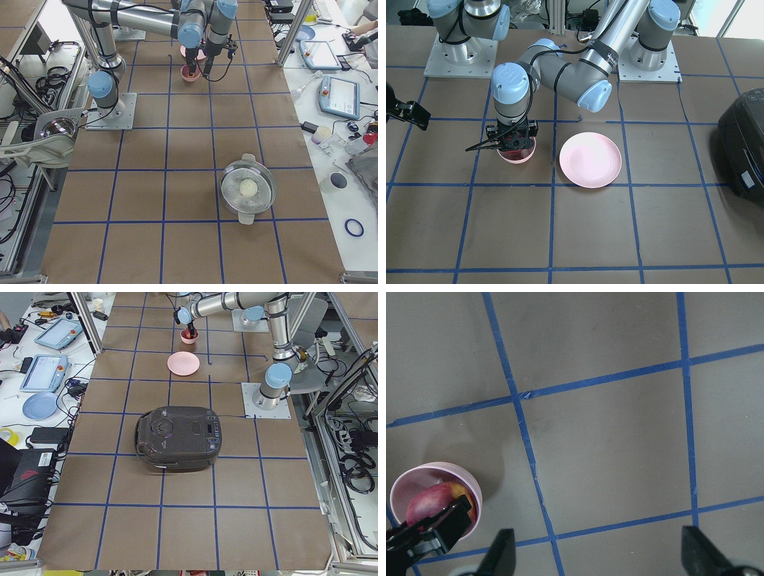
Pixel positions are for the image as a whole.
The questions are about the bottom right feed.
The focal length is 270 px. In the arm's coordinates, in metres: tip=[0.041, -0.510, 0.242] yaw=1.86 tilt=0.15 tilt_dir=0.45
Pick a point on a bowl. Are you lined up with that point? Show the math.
Bowl: pixel (421, 472)
Spot straight below the gripper: (581, 434)
Gap right in the image ≈ -0.216 m
Gap up in the image ≈ -0.039 m
Image right, in the arm's axes = (cos(yaw), sin(yaw)) = (cos(1.86), sin(1.86)) = (-0.285, 0.958)
Image up, in the arm's axes = (-sin(yaw), cos(yaw)) = (-0.958, -0.285)
Move = gap right × image right + gap up × image up = -0.216 × (-0.285, 0.958) + (-0.039) × (-0.958, -0.285) = (0.099, -0.196) m
Target = tip + move = (0.041, -0.510) + (0.099, -0.196) = (0.140, -0.706) m
Distance to move = √(0.099² + (-0.196)²) = 0.220 m
Lined up (within 0.02 m)? 0.220 ≥ 0.02, so no
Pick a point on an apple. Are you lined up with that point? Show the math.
Apple: pixel (430, 505)
Spot straight below the gripper: (581, 434)
Gap right in the image ≈ -0.187 m
Gap up in the image ≈ -0.065 m
Image right, in the arm's axes = (cos(yaw), sin(yaw)) = (cos(1.86), sin(1.86)) = (-0.285, 0.958)
Image up, in the arm's axes = (-sin(yaw), cos(yaw)) = (-0.958, -0.285)
Move = gap right × image right + gap up × image up = -0.187 × (-0.285, 0.958) + (-0.065) × (-0.958, -0.285) = (0.116, -0.161) m
Target = tip + move = (0.041, -0.510) + (0.116, -0.161) = (0.157, -0.671) m
Distance to move = √(0.116² + (-0.161)²) = 0.198 m
Lined up (within 0.02 m)? 0.198 ≥ 0.02, so no
